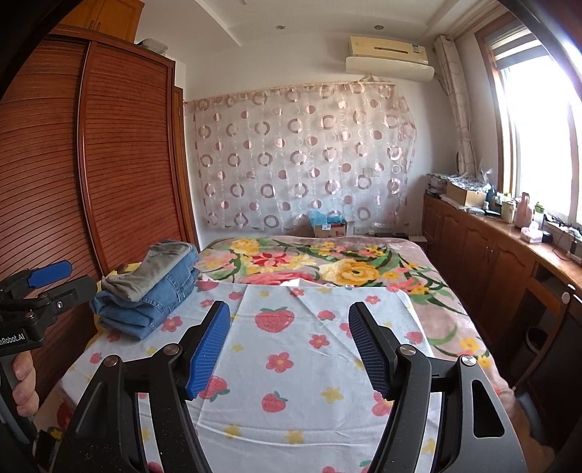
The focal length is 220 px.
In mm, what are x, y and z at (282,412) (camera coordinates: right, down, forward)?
(-5, 200, 250)

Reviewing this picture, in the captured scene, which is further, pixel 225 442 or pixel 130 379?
pixel 225 442

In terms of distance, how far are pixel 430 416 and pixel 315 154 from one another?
2.11 metres

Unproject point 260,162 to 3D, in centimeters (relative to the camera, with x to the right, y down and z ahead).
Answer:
(-25.1, -86.7, 210.2)

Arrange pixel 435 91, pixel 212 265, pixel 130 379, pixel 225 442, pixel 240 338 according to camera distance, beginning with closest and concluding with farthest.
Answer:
pixel 130 379 < pixel 225 442 < pixel 240 338 < pixel 212 265 < pixel 435 91

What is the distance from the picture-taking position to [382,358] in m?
0.08

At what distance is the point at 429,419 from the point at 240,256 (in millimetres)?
1242

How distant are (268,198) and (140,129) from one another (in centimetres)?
140.5

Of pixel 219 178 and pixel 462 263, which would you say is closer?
pixel 462 263

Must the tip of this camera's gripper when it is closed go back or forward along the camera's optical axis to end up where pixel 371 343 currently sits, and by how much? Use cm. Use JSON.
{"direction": "back", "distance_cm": 4.2}

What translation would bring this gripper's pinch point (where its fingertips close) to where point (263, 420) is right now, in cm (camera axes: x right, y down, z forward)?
(-3.1, 17.1, 10.9)

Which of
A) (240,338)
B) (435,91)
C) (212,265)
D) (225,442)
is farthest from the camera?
(435,91)

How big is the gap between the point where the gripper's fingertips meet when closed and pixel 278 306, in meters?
0.35

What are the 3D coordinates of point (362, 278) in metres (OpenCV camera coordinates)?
(0.360, 0.114, 1.082)

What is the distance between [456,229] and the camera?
1419 mm

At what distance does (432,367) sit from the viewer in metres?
0.07

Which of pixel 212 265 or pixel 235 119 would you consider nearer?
pixel 212 265

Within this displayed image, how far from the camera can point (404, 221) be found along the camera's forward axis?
2.04 m

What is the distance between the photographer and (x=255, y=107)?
1.91 meters

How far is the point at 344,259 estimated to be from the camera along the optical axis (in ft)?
4.20

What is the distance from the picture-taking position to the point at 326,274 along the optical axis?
1133 mm

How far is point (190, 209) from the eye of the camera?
88.95 inches

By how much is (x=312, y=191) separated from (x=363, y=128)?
0.78 m

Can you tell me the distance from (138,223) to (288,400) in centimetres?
115.6

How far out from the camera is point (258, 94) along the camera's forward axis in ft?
6.08

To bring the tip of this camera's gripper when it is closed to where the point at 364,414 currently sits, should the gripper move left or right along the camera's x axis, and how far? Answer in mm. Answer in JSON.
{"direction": "right", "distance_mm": 95}

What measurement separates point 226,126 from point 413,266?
80.18 inches
